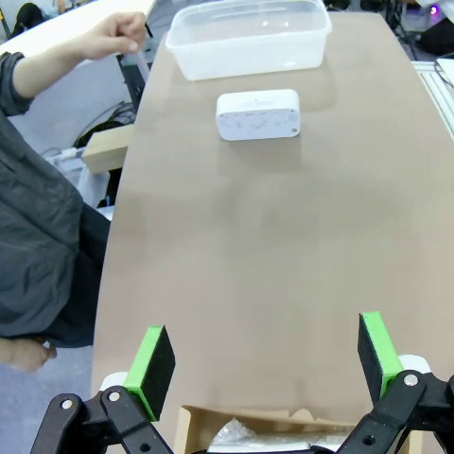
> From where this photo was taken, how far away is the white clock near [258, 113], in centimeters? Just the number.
52.0
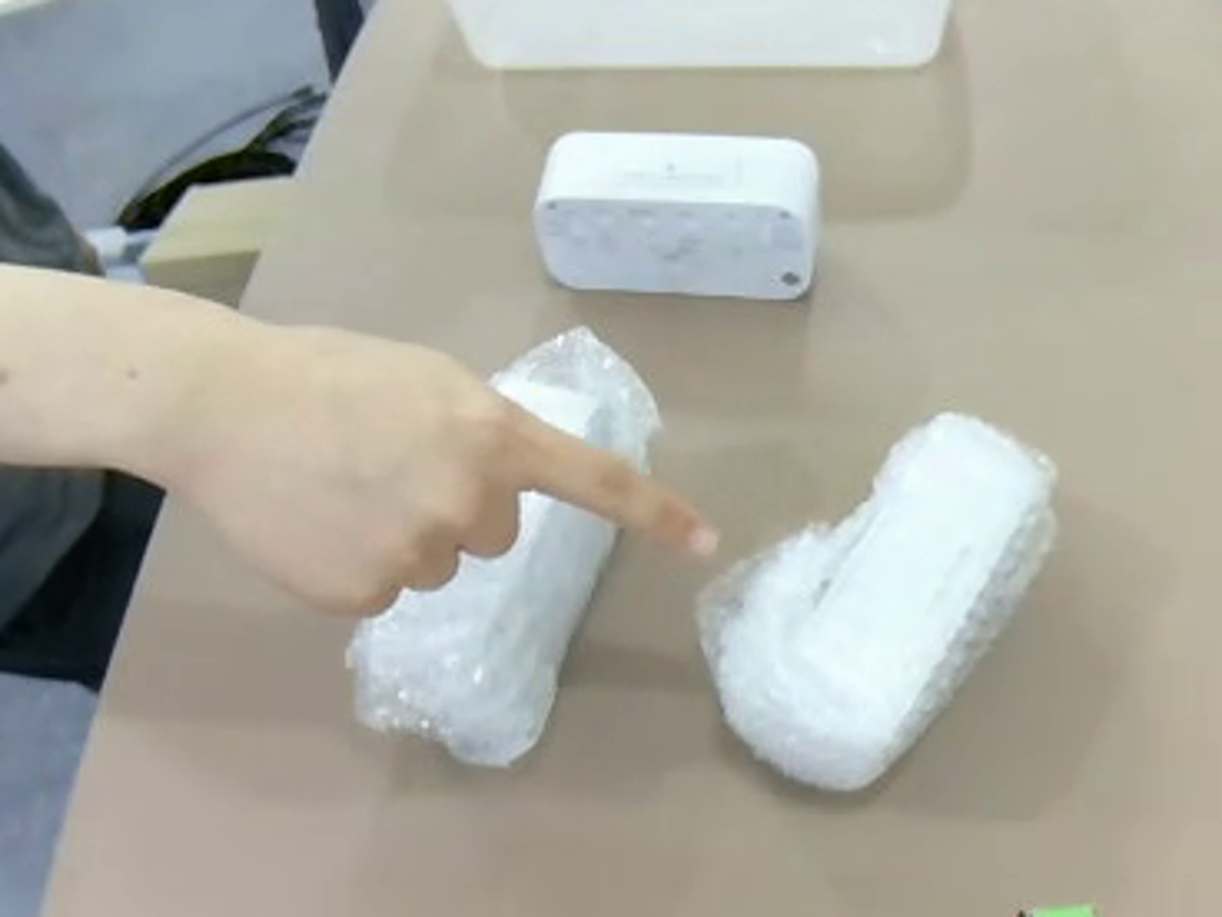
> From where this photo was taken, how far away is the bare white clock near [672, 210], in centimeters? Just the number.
54.7
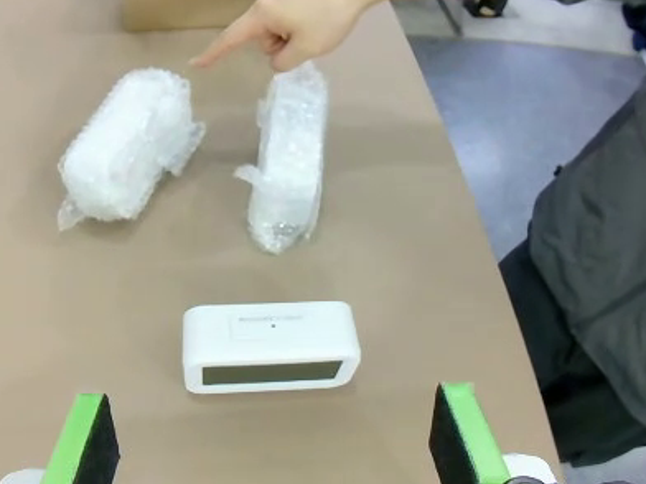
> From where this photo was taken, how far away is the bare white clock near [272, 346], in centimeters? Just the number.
43.8
